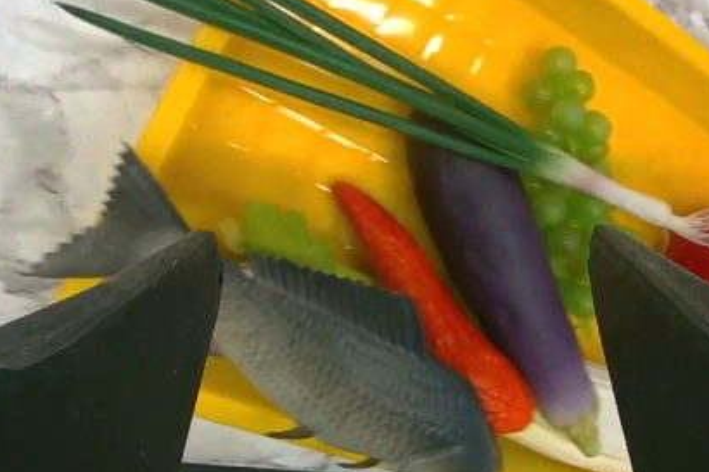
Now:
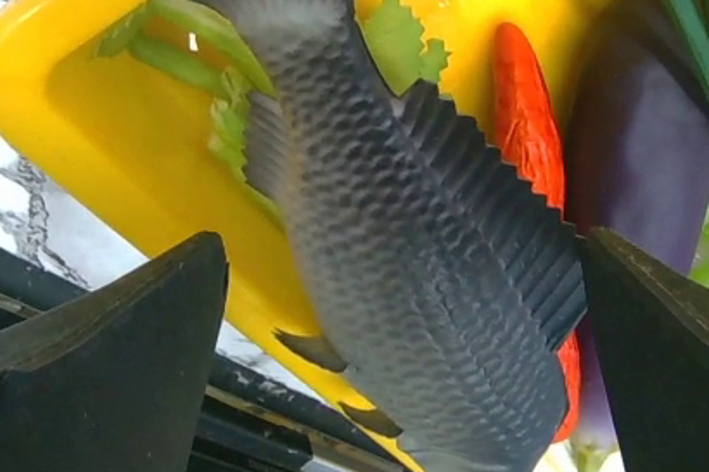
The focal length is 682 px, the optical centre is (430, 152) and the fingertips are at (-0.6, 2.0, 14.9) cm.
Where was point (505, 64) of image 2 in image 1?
[346, 206]
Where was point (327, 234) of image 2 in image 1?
[252, 358]
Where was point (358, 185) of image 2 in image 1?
[250, 323]
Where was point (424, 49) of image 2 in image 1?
[284, 221]
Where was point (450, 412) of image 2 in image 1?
[385, 428]
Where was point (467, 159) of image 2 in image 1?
[296, 279]
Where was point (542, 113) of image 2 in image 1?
[382, 221]
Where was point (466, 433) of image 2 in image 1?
[405, 437]
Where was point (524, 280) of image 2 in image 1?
[373, 328]
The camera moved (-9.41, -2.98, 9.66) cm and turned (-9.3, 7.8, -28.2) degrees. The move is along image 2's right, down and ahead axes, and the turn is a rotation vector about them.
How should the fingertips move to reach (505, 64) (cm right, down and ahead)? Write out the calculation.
In image 1: (346, 206)
Lens distortion: small
With the camera's turn undone = (346, 206) rotated by (9.3, -7.8, 28.2) degrees = (263, 29)
Parallax in x = 263 - 505 = -242 px
Pixels from centre = 263 - 430 = -167 px
Depth = (focal length * move right - pixels from centre * move ahead) / parallax = (682 * (-9.41) - (-167) * 9.66) / (-242) = (-6417.62 - (-1613.22)) / (-242) = -4804.4 / (-242) = 19.9 cm
Right of the camera = (x - centre x) * depth / focal length = (505 - 430) * 19.9 / 682 = 2.2 cm
Down from the camera = (y - centre y) * depth / focal length = (64 - 152) * 19.9 / 682 = -2.6 cm
Offset = (right, down, depth) - fingertips = (2.2, -2.6, 19.9) - (-0.6, 2.0, 14.9) = (2.8, -4.6, 5.0) cm
If I closed now, would that point be between the fingertips? no
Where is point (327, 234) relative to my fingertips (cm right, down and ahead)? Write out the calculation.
In image 1: (252, 358)
Lens distortion: small
With the camera's turn undone = (252, 358) rotated by (9.3, -7.8, 28.2) degrees = (104, 121)
Parallax in x = 104 - 327 = -223 px
Pixels from centre = 104 - 430 = -326 px
Depth = (focal length * move right - pixels from centre * move ahead) / parallax = (682 * (-9.41) - (-326) * 9.66) / (-223) = (-6417.62 - (-3149.16)) / (-223) = -3268.46 / (-223) = 14.7 cm
Right of the camera = (x - centre x) * depth / focal length = (327 - 430) * 14.7 / 682 = -2.2 cm
Down from the camera = (y - centre y) * depth / focal length = (234 - 152) * 14.7 / 682 = 1.8 cm
Offset = (right, down, depth) - fingertips = (-2.2, 1.8, 14.7) - (-0.6, 2.0, 14.9) = (-1.6, -0.2, -0.2) cm
If I closed now, would that point be between the fingertips? yes
